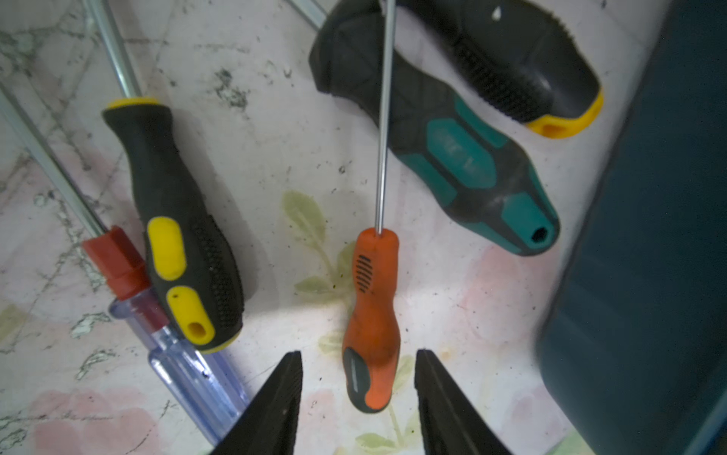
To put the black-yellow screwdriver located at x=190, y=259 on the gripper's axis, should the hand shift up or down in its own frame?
The gripper should go up.
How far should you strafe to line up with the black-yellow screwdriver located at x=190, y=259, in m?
Around 0.057 m left.
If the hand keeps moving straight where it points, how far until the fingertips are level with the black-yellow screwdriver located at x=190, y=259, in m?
About 0.009 m.
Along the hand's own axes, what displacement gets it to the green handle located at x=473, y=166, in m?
The gripper should go 0.036 m right, 0.067 m up and 0.017 m forward.
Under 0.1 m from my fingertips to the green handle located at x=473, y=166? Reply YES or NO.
YES.
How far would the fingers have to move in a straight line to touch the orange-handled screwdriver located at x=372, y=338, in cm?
1.1 cm from the fingertips.
